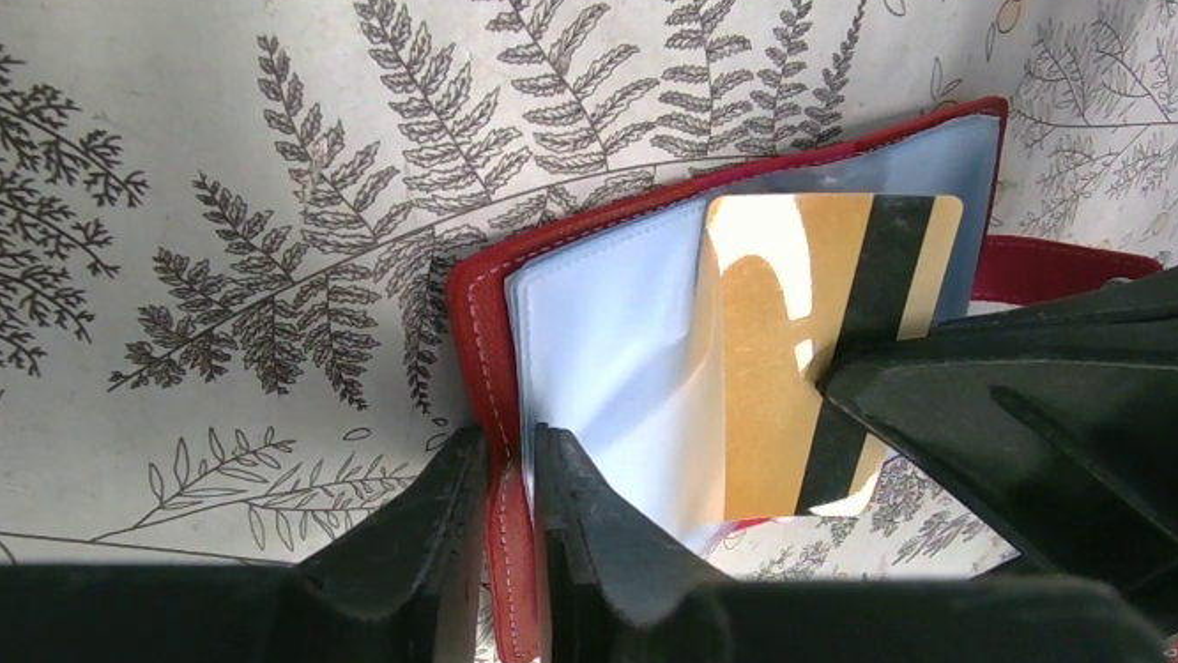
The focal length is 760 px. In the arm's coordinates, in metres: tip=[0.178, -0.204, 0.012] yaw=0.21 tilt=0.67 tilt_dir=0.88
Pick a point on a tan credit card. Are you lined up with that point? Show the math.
Tan credit card: pixel (825, 262)
Spot straight below the gripper: (512, 444)
Error right in the image ≈ 0.069 m
Error up in the image ≈ 0.028 m
Image right, in the arm's axes = (cos(yaw), sin(yaw)) = (cos(0.21), sin(0.21)) = (0.978, 0.208)
Image up, in the arm's axes = (-sin(yaw), cos(yaw)) = (-0.208, 0.978)
Move = error right × image right + error up × image up = 0.069 × (0.978, 0.208) + 0.028 × (-0.208, 0.978) = (0.062, 0.042) m
Goal = tip + move = (0.178, -0.204) + (0.062, 0.042) = (0.240, -0.162) m
Distance to move = √(0.062² + 0.042²) = 0.075 m
Lined up (within 0.02 m)? 0.075 ≥ 0.02, so no
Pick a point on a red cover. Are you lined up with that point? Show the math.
Red cover: pixel (1033, 271)
Spot straight below the gripper: (512, 444)
Error right in the image ≈ 0.157 m
Error up in the image ≈ 0.009 m
Image right, in the arm's axes = (cos(yaw), sin(yaw)) = (cos(0.21), sin(0.21)) = (0.978, 0.208)
Image up, in the arm's axes = (-sin(yaw), cos(yaw)) = (-0.208, 0.978)
Move = error right × image right + error up × image up = 0.157 × (0.978, 0.208) + 0.009 × (-0.208, 0.978) = (0.152, 0.041) m
Goal = tip + move = (0.178, -0.204) + (0.152, 0.041) = (0.330, -0.163) m
Distance to move = √(0.152² + 0.041²) = 0.157 m
Lined up (within 0.02 m)? 0.157 ≥ 0.02, so no
